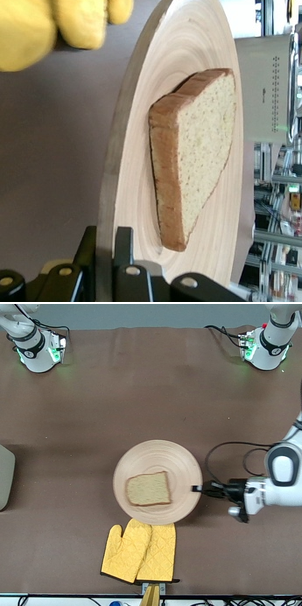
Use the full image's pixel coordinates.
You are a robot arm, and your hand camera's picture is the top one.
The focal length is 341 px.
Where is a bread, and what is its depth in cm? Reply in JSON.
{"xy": [196, 155], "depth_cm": 23.3}
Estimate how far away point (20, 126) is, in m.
0.286
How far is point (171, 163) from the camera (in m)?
0.209
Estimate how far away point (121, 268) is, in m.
0.122
